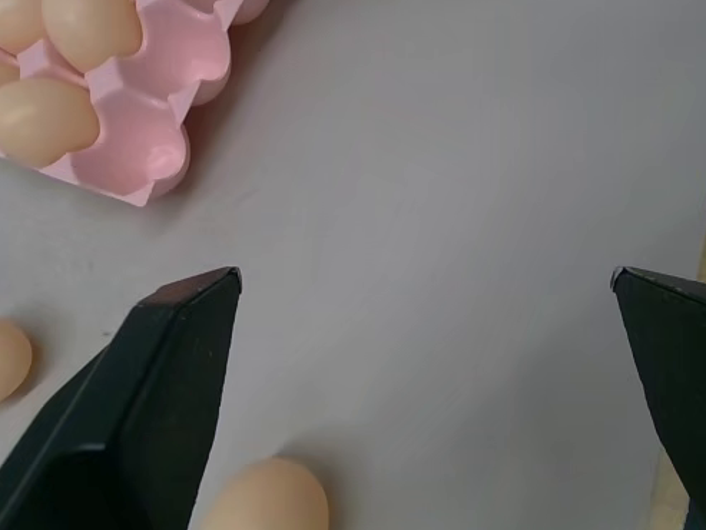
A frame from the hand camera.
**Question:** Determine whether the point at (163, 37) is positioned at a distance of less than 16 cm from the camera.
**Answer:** no

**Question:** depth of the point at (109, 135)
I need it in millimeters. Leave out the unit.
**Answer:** 239

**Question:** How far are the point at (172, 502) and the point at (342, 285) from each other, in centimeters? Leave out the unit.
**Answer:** 14.4

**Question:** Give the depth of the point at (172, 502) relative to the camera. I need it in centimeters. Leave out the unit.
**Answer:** 7.2

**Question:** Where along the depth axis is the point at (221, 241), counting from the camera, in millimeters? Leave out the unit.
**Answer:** 235

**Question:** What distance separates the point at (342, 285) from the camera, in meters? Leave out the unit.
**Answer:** 0.213

